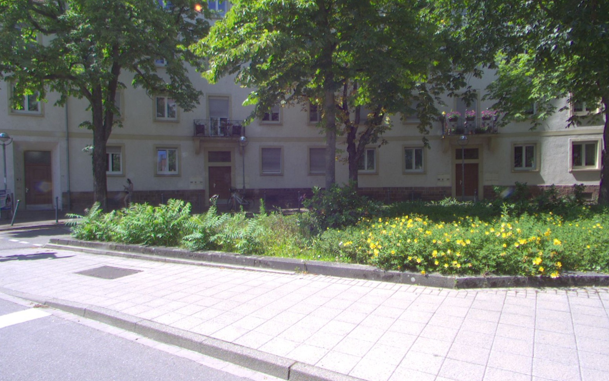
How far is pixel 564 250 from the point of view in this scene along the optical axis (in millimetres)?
4726

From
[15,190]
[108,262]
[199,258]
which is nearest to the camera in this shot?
[199,258]

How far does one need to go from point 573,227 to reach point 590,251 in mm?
1712

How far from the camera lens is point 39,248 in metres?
9.70

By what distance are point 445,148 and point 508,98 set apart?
4952 mm

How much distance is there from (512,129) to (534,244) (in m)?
20.9

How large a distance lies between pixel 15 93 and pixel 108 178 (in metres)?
5.90

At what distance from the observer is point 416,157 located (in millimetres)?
24952

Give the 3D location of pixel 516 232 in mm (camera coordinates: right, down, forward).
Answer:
(2968, 565, 5485)

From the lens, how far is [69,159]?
2014 cm

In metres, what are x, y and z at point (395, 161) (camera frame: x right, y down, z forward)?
(5.70, -1.74, 24.41)

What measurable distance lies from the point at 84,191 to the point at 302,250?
695 inches

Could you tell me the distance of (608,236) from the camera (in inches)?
214

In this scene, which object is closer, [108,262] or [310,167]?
[108,262]

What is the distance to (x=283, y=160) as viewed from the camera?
24.1 meters

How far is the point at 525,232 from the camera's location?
210 inches

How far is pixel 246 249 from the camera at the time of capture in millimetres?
6940

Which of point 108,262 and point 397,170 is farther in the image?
point 397,170

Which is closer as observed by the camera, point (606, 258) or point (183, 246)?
point (606, 258)

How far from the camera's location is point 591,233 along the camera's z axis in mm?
5430

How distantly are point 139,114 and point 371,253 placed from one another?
779 inches

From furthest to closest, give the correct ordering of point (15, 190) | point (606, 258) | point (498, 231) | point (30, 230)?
point (15, 190), point (30, 230), point (498, 231), point (606, 258)

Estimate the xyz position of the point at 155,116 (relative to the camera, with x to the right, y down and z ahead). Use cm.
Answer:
(-864, -409, 2207)
